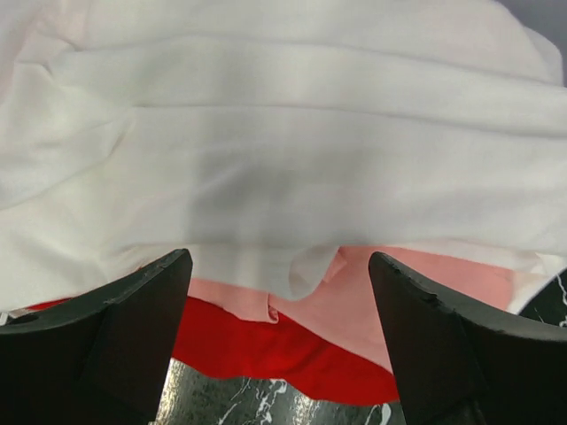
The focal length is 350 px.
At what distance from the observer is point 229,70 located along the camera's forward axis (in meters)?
0.186

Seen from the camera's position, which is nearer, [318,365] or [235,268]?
[235,268]

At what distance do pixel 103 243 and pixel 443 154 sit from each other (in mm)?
193

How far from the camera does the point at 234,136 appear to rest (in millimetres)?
177

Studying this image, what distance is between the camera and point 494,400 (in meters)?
0.065

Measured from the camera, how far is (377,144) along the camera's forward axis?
18.0 cm

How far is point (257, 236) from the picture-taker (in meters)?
0.174

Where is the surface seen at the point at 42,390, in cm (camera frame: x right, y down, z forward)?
(-4.3, 3.1, 6.1)

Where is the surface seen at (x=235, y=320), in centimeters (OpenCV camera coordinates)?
(-3.1, 6.5, 21.6)

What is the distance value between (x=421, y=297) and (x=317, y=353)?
146 millimetres

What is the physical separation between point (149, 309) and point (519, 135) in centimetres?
19.3

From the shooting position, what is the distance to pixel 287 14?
19.7 centimetres

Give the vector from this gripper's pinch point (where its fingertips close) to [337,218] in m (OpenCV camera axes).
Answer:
(0.028, -0.018, 0.024)

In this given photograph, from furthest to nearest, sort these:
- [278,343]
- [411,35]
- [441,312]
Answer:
[278,343] → [411,35] → [441,312]

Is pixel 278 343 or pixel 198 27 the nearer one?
pixel 198 27

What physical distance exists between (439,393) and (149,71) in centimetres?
19.6

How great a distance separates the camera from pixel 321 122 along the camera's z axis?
181mm

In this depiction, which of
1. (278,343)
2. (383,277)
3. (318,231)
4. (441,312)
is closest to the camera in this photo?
(441,312)

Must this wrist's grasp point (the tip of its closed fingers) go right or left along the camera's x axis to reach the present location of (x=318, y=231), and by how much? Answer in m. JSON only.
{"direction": "right", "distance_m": 0.019}

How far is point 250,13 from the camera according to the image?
196 mm

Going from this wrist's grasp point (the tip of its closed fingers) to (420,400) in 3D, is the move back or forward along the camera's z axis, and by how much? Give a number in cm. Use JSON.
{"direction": "back", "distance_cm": 5.3}

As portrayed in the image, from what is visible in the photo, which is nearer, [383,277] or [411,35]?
[383,277]

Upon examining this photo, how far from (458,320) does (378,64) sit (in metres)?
0.156

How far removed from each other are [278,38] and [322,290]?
141 mm

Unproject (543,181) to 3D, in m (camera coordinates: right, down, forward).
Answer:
(0.137, -0.018, 0.180)

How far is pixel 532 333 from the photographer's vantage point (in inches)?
2.51

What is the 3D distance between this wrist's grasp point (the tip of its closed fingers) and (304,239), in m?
0.026
